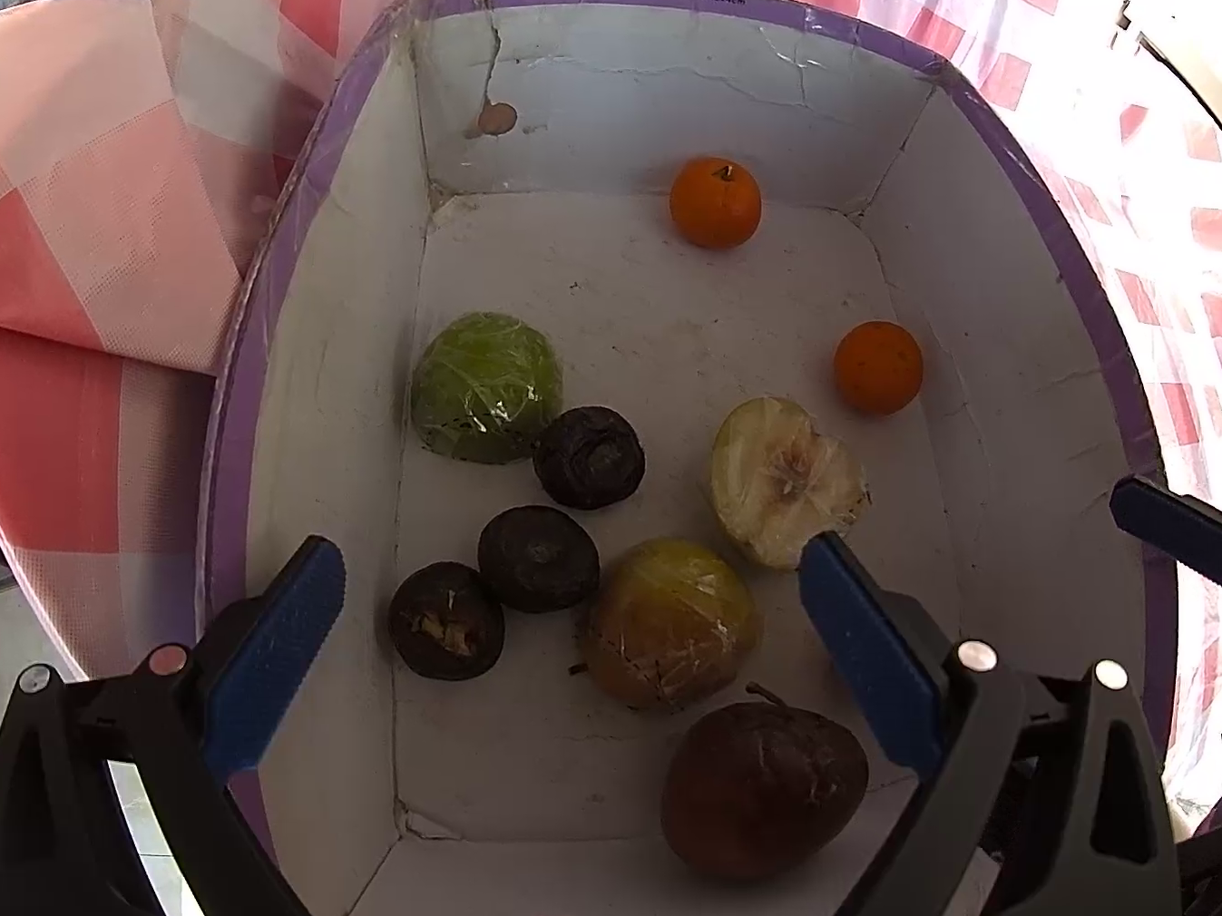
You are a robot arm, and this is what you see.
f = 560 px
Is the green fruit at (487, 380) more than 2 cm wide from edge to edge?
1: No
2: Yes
2
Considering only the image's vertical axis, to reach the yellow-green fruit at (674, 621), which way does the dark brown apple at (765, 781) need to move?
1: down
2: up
2
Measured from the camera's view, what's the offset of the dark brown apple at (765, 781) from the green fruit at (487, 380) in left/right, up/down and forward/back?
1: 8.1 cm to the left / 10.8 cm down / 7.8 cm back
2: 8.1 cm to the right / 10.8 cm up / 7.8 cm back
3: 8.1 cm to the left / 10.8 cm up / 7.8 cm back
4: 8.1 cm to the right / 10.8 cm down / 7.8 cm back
4
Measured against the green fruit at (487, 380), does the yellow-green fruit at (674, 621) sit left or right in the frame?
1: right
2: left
1
